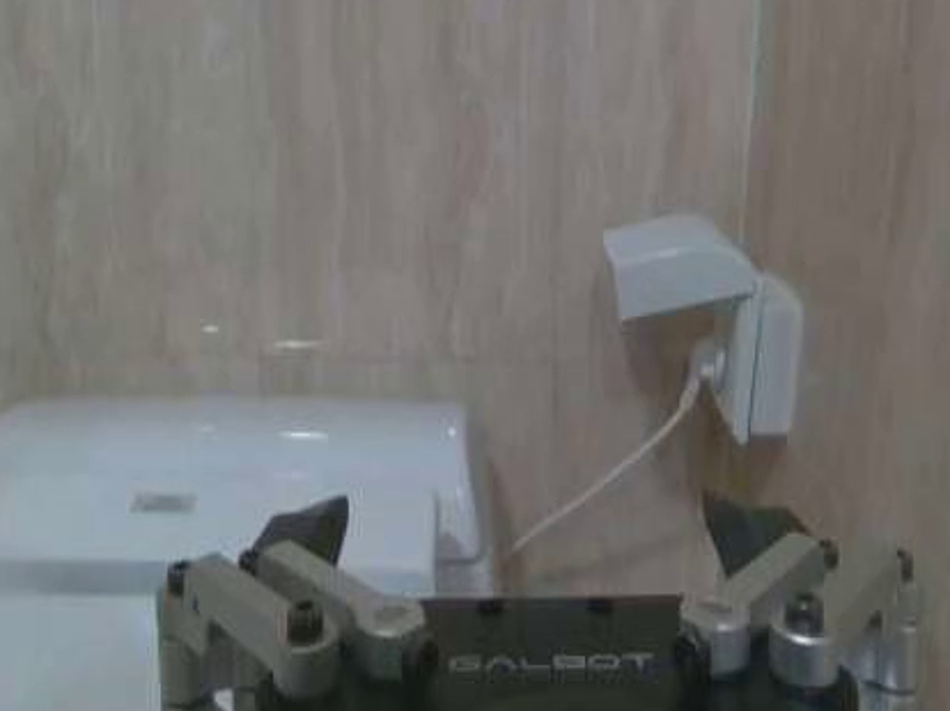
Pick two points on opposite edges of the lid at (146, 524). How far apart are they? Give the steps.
Physical size ≈ 7.4 cm
Endpoints: (146, 591), (147, 481)
Apparent size = √((147 − 146)² + (591 − 481)²) = 110 px
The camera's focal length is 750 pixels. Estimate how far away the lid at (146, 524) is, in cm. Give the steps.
Depth = focal length × physical size ÷ apparent size = 750 × 7.4 ÷ 110 = 50.5 cm
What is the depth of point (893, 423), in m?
0.482
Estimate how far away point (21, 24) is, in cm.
69.9
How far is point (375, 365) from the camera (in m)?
0.766
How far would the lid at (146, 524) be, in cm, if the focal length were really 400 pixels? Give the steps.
Depth = focal length × physical size ÷ apparent size = 400 × 7.4 ÷ 110 = 26.9 cm
